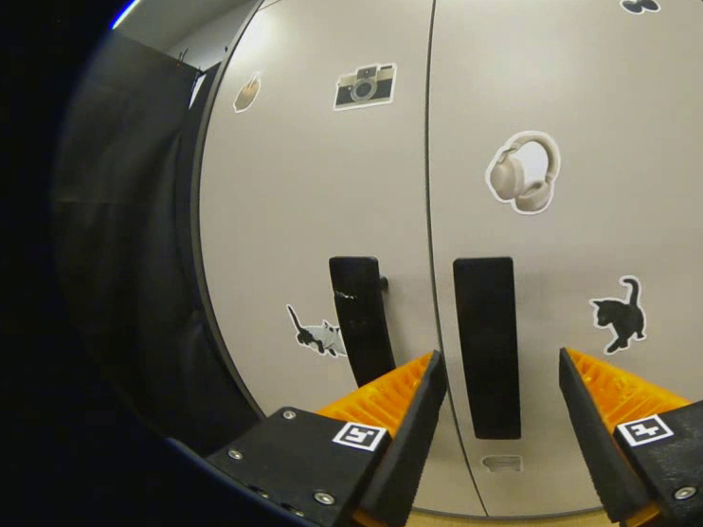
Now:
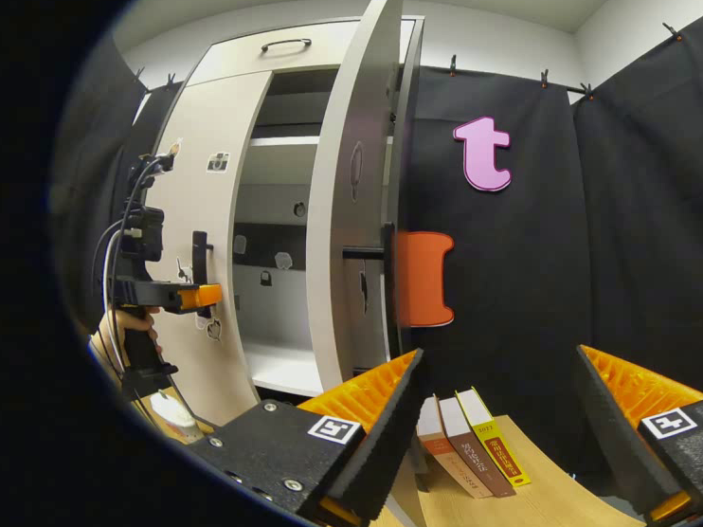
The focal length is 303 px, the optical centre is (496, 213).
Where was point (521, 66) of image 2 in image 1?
hidden
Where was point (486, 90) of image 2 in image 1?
hidden
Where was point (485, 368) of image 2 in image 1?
hidden
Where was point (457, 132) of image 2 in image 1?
hidden
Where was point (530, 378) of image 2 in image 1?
out of view
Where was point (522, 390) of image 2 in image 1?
hidden
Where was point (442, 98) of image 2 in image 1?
hidden
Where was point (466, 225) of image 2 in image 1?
hidden
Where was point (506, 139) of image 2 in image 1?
hidden
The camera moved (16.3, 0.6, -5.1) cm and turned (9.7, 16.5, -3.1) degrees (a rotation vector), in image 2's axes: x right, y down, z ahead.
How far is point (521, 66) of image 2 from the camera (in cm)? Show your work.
In image 1: hidden, so can't triangulate
Depth ~ 145.2 cm
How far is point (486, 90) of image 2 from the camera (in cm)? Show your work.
In image 1: hidden, so can't triangulate
Depth ~ 77.5 cm
